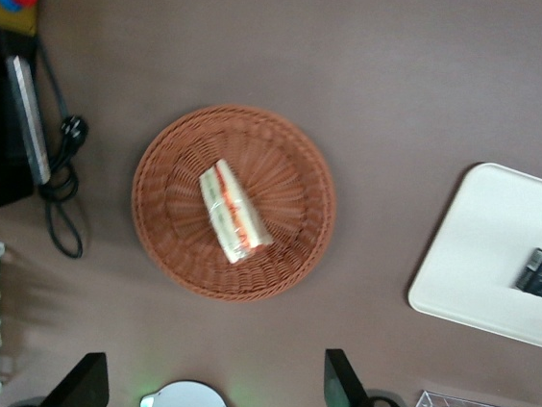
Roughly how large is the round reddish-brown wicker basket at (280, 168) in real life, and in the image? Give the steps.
True span ~ 28.8 cm
Edge pixels: (133, 203), (334, 203)
Apparent span = 334 - 133 = 201 px
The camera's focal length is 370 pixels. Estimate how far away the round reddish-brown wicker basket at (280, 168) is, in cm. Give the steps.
Distance from the camera = focal length * true span / apparent span = 370 * 28.8 / 201 = 53.0 cm
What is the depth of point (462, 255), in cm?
60.7
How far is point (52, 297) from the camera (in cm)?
65.7
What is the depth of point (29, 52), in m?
0.50
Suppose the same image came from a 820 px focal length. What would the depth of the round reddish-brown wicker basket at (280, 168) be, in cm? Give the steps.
Distance from the camera = focal length * true span / apparent span = 820 * 28.8 / 201 = 117.5 cm
